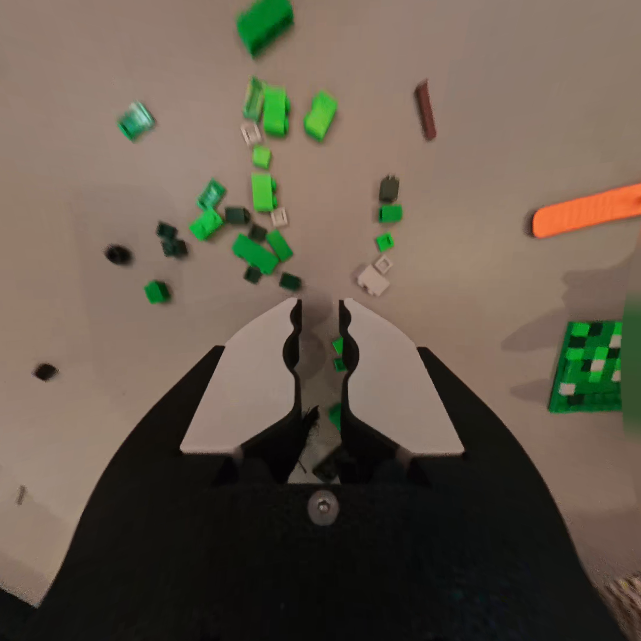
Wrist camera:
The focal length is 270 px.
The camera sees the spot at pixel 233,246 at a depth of 0.14 m.
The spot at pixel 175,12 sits 0.12 m from the camera.
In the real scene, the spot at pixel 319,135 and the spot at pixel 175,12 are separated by 0.08 m, point to point.
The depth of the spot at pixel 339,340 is 0.17 m.
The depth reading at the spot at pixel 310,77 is 0.13 m.
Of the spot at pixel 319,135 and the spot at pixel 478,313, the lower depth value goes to the spot at pixel 319,135.
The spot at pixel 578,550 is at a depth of 0.23 m.
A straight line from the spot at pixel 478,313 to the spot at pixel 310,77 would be 0.16 m long.
